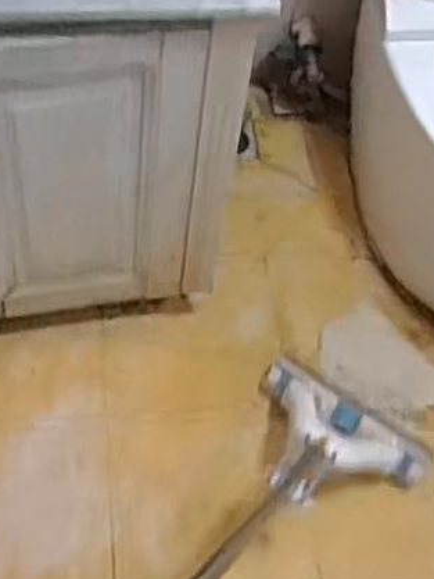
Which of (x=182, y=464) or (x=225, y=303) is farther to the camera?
(x=225, y=303)

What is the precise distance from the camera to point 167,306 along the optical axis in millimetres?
1598

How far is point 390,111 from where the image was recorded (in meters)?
1.65

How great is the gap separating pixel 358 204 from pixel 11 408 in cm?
75.3

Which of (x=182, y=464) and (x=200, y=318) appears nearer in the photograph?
(x=182, y=464)

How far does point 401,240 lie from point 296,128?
0.36 m

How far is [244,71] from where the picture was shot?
108.0cm

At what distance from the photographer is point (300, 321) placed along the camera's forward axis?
166.9cm

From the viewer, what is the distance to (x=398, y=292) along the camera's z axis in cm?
169.2

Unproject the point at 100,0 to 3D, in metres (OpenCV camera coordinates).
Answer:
(-0.128, -0.317, 0.981)

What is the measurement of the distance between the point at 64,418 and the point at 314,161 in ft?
2.39

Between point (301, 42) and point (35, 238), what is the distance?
76.3cm

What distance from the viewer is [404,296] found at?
66.13 inches

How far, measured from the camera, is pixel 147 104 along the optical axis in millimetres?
1129

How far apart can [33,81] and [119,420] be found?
62.3 centimetres

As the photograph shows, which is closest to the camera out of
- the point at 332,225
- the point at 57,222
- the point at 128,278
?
the point at 57,222

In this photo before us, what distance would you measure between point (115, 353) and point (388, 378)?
1.519 ft

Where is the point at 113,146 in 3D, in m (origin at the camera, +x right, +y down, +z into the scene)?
(-0.137, -0.189, 1.192)

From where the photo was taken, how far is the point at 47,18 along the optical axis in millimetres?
978

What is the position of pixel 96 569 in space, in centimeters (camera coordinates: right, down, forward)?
(-17.8, 40.7, 136.9)

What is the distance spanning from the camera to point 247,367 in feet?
5.03

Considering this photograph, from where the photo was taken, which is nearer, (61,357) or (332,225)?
(61,357)

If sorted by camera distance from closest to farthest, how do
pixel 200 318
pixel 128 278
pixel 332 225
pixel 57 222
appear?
pixel 57 222 < pixel 128 278 < pixel 200 318 < pixel 332 225
